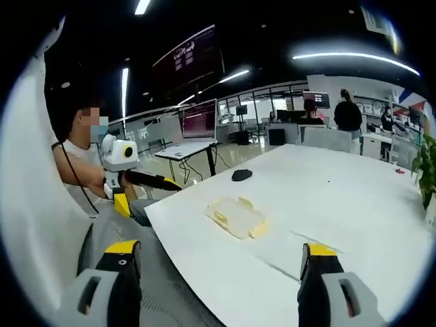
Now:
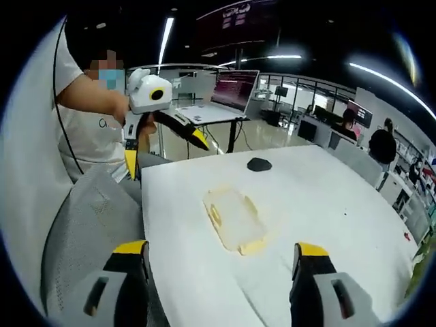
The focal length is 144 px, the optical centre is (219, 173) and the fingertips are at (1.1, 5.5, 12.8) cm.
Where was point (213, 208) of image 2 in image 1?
[217, 213]
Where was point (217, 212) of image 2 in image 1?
[222, 215]
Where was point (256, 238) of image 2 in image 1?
[258, 223]
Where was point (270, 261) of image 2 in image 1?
[277, 234]
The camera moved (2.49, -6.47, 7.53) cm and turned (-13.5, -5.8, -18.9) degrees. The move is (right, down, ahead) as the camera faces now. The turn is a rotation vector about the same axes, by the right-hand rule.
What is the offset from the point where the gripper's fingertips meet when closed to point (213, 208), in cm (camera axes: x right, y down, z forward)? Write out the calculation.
Same point in image 1: (217, 213)
Lens distortion: small
Corrected for the turn = (217, 213) rotated by (13.5, 5.8, 18.9) degrees = (224, 178)
Parallax in y = 178 - 208 = -30 px
Pixels from centre = 178 - 173 = 5 px
Depth = (focal length · move down - pixels from centre · move ahead) / parallax = (144 · (-6.47) - 5 · 7.53) / (-30) = (-931.68 - 37.65) / (-30) = -969.33 / (-30) = 32.3 cm
Right of the camera = (x - centre x) · depth / focal length = (213 - 219) · 32.3 / 144 = -1.3 cm
Down from the camera = (y - centre y) · depth / focal length = (208 - 173) · 32.3 / 144 = 7.9 cm
Offset = (right, down, depth) - fingertips = (-1.3, 7.9, 32.3) - (1.1, 5.5, 12.8) = (-2.4, 2.4, 19.5) cm
If I closed now, would that point be between the fingertips? no
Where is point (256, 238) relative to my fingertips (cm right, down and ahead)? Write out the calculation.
Same point in image 1: (258, 223)
Lens distortion: small
Corrected for the turn = (258, 223) rotated by (13.5, 5.8, 18.9) degrees = (259, 200)
Parallax in y = 200 - 238 = -38 px
Pixels from centre = 200 - 173 = 27 px
Depth = (focal length · move down - pixels from centre · move ahead) / parallax = (144 · (-6.47) - 27 · 7.53) / (-38) = (-931.68 - 203.31) / (-38) = -1134.99 / (-38) = 29.9 cm
Right of the camera ≈ 8.6 cm
Down from the camera ≈ 14.9 cm
Offset = (right, down, depth) - fingertips = (8.6, 14.9, 29.9) - (1.1, 5.5, 12.8) = (7.5, 9.4, 17.1) cm
If I closed now, would that point be between the fingertips? no
